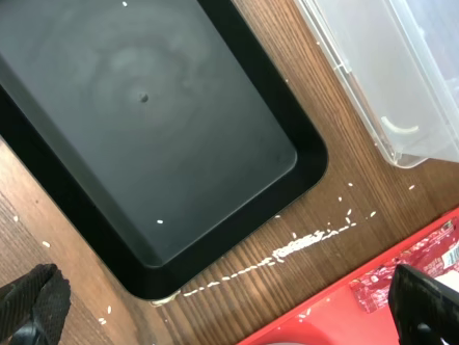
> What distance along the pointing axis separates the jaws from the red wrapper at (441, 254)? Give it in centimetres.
18.7
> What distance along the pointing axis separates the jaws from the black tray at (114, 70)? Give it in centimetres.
20.9
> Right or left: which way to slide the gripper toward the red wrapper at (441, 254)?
right
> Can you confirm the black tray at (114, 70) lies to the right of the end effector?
No
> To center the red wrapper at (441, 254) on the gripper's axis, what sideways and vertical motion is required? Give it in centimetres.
right: 21.0, down: 15.4
